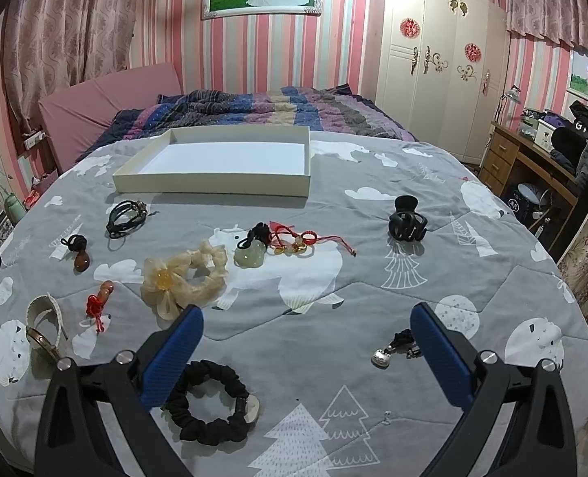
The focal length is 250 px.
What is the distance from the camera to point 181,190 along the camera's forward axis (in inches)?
13.70

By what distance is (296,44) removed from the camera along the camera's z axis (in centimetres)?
217.9

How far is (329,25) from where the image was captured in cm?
201.0

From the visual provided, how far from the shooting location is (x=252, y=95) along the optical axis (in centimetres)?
222.2

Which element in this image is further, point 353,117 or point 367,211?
point 353,117

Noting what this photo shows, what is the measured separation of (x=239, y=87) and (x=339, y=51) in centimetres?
124.0

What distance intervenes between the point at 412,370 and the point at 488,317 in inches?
4.56

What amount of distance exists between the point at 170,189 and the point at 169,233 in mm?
100

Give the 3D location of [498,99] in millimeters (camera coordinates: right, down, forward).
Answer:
(2291, -1563, 1771)

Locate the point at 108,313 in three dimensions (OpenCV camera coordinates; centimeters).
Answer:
(-18.4, 7.5, 19.1)

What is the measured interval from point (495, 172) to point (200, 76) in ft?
10.998

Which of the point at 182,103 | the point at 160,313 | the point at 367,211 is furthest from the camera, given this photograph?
the point at 182,103

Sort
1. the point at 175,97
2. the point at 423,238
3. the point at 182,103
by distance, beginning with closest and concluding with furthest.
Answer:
the point at 423,238 → the point at 182,103 → the point at 175,97

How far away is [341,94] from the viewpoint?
2432 millimetres

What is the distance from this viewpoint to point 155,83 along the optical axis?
195.7cm

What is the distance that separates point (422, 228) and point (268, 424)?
26.2cm

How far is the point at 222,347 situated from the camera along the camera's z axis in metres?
0.183

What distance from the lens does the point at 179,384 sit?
14.7 centimetres

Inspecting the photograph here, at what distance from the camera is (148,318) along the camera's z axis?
0.195 meters

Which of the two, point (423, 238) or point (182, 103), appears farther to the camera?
point (182, 103)

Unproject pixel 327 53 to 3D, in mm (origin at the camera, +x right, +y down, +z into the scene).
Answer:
(348, -2078, 2251)

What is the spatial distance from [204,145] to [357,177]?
0.334m
